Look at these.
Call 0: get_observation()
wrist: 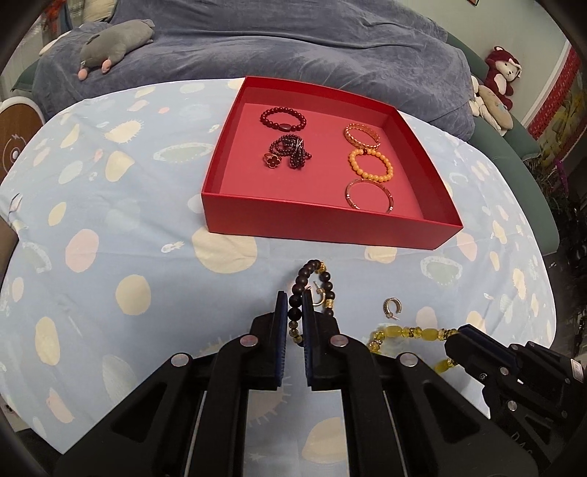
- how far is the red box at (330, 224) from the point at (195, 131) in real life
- around 21.3 cm
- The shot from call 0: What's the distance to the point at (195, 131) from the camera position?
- around 24.7 cm
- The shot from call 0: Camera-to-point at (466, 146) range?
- around 45.1 cm
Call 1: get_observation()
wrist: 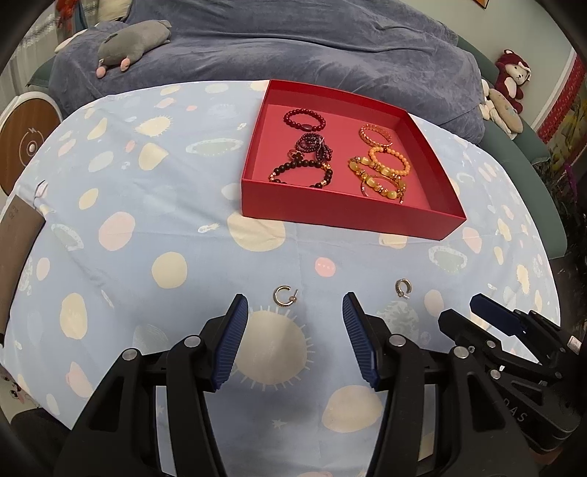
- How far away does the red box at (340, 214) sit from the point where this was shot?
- around 20.5 cm
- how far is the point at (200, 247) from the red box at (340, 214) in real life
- around 13.1 cm
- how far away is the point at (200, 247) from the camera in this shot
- around 18.9 cm
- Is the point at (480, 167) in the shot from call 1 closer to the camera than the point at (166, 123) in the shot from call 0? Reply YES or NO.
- NO
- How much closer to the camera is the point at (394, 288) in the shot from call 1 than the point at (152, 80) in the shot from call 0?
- 34.9 cm
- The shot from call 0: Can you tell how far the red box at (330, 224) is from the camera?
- around 17.3 cm
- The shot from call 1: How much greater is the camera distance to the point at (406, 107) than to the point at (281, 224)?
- around 55.4 cm
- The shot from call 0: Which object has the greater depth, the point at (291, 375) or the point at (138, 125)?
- the point at (138, 125)
